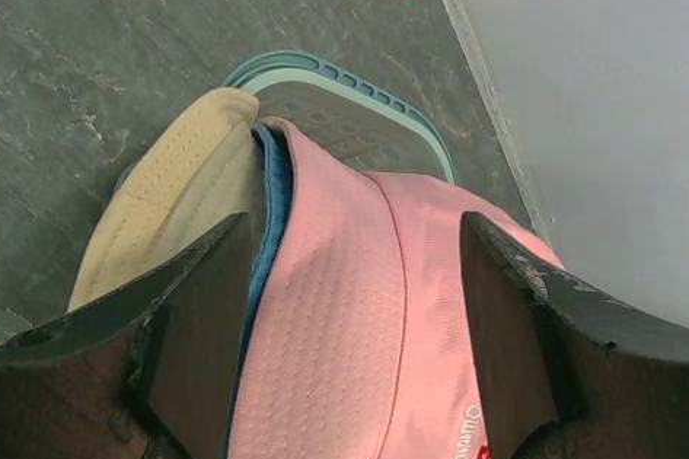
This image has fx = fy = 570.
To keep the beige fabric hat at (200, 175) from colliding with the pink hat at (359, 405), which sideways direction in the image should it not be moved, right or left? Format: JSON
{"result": "right"}
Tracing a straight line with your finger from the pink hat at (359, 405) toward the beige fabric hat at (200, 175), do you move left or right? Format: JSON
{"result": "left"}
